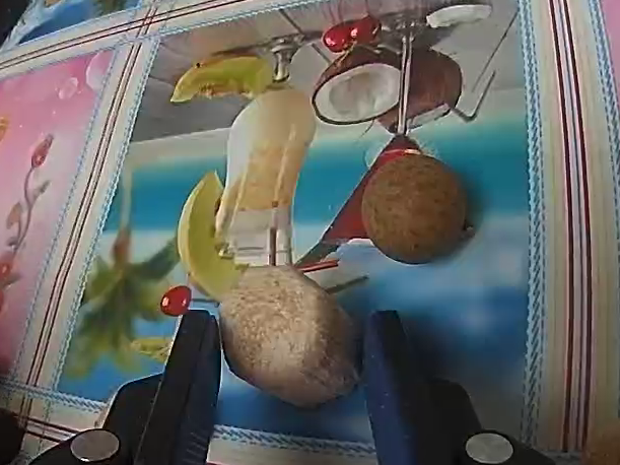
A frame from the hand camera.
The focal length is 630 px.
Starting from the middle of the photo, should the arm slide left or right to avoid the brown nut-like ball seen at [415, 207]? left
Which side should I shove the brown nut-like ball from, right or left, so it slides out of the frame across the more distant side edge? right
